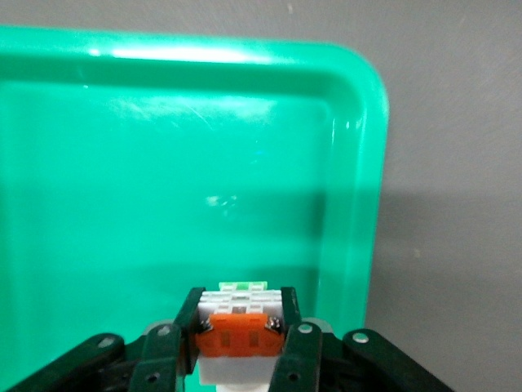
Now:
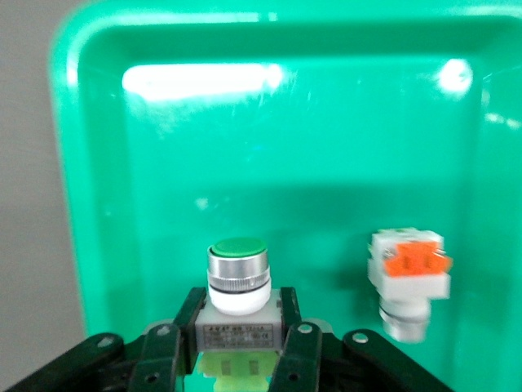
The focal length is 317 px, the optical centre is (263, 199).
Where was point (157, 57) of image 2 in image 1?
[24, 78]
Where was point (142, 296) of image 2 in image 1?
[11, 297]
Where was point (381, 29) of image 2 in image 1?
[217, 70]
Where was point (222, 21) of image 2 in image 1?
[66, 53]
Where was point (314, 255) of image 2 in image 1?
[173, 271]
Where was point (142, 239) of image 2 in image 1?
[12, 244]
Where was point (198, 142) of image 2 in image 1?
[65, 159]
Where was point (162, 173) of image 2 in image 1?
[32, 185]
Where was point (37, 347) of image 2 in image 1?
out of view
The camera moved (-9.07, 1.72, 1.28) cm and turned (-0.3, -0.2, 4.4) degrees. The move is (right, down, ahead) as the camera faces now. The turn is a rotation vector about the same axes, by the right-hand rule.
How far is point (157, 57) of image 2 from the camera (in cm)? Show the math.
Match in image 1: (24, 78)
Lens distortion: small
Without the rotation = (24, 78) rotated by (0.3, 0.2, -4.4) degrees = (17, 95)
Shift in x = 17 - 157 = -140 px
Pixels from centre = 17 - 263 = -246 px
Depth = (focal length × move right - pixels from centre × move ahead) / shift = (317 × (-9.07) - (-246) × 1.28) / (-140) = (-2875.19 - (-314.88)) / (-140) = -2560.31 / (-140) = 18.3 cm
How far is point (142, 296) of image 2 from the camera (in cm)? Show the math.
Match in image 1: (11, 297)
Lens distortion: small
Without the rotation = (11, 297) rotated by (0.3, 0.2, -4.4) degrees = (21, 314)
Shift in x = 21 - 142 = -121 px
Pixels from centre = 21 - 263 = -242 px
Depth = (focal length × move right - pixels from centre × move ahead) / shift = (317 × (-9.07) - (-242) × 1.28) / (-121) = (-2875.19 - (-309.76)) / (-121) = -2565.43 / (-121) = 21.2 cm
